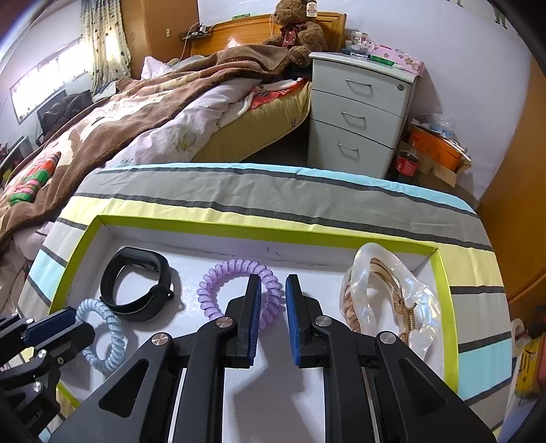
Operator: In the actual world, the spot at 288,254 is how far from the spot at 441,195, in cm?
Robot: approx 20.7 cm
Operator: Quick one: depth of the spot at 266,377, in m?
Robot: It's 0.097 m away.
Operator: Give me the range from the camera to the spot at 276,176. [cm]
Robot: 20.0 cm or so.
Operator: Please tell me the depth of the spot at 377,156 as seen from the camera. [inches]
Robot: Estimated at 28.5 in.
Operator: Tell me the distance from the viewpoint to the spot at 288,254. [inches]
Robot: It's 5.3 in away.
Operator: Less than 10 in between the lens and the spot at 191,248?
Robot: Yep.
